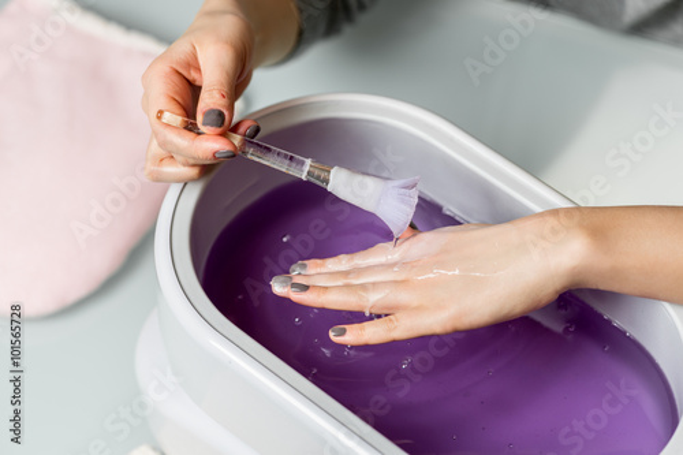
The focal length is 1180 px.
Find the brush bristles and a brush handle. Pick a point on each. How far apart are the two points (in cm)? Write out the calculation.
Brush bristles: pixel (377, 196), depth ≈ 66.4 cm
Brush handle: pixel (261, 152), depth ≈ 66.5 cm
Offset across the image ≈ 7.0 cm
Depth offset = 66.5 - 66.4 = 0.1 cm
Total distance = √(offset across the image² + depth offset²) = √(7.0² + 0.1²) = 7.0 cm
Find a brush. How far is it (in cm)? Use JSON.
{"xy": [329, 178], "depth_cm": 66.2}
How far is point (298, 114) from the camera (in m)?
0.707
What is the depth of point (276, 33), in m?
0.775
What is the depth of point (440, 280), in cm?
64.4
